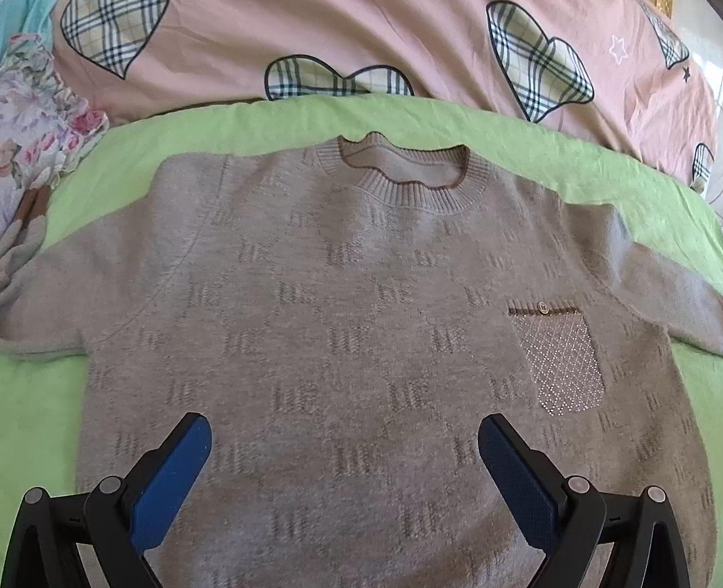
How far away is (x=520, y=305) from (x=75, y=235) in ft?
1.369

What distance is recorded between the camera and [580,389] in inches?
7.55

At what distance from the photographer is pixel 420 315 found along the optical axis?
0.700 feet

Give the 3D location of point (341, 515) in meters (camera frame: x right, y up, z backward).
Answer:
(-0.009, -0.108, -0.132)

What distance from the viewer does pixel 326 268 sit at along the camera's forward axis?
0.745 ft

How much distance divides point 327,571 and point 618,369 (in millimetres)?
261

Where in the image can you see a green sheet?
(10,431)

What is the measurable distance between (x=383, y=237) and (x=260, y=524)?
0.212 meters

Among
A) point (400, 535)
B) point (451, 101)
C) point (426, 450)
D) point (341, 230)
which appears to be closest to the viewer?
point (400, 535)

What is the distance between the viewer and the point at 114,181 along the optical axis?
0.893ft

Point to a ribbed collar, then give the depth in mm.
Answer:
[408,195], 270 mm

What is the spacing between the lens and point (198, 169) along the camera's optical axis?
24.5 cm

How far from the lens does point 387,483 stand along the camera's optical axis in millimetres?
145

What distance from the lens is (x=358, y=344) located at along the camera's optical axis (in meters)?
0.195

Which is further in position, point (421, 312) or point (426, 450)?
point (421, 312)

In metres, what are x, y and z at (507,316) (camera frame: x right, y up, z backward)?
(0.108, -0.015, -0.222)

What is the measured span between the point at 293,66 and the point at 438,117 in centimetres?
20.1

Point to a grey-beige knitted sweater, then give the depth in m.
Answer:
[351,337], 0.198 m

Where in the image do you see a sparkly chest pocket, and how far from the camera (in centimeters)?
(561, 368), 20.1 centimeters

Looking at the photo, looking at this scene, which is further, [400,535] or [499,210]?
[499,210]

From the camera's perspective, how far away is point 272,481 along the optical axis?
13.9cm
